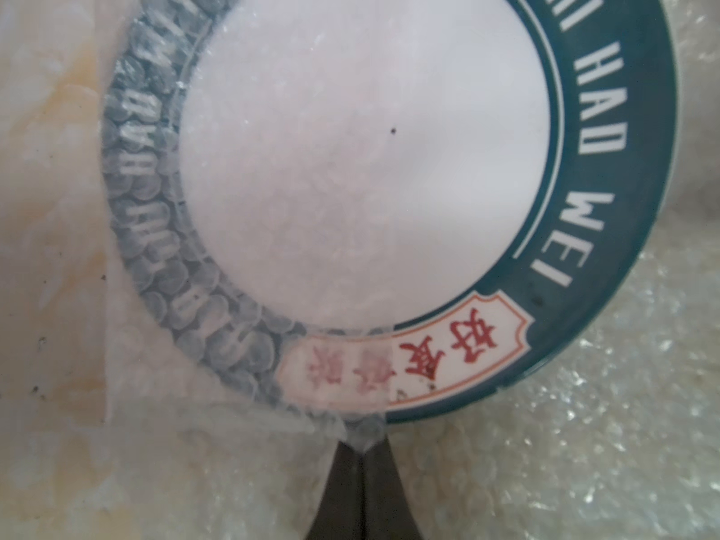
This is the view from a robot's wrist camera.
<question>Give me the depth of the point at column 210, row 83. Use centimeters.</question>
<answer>Looking through the camera, the point at column 210, row 83 is about 12.1 centimetres away.</answer>
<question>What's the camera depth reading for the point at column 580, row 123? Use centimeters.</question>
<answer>Seen from the camera, the point at column 580, row 123 lies at a depth of 9.3 centimetres.</answer>
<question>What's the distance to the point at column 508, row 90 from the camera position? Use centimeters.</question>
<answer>Measured from the camera, the point at column 508, row 90 is 9.9 centimetres away.</answer>
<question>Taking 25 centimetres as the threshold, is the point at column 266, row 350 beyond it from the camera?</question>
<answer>No</answer>
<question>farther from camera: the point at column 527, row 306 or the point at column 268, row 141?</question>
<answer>Of the point at column 527, row 306 and the point at column 268, row 141, the one with the larger depth is the point at column 268, row 141.</answer>
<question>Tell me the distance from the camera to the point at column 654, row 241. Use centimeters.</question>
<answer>Looking through the camera, the point at column 654, row 241 is about 9.1 centimetres away.</answer>
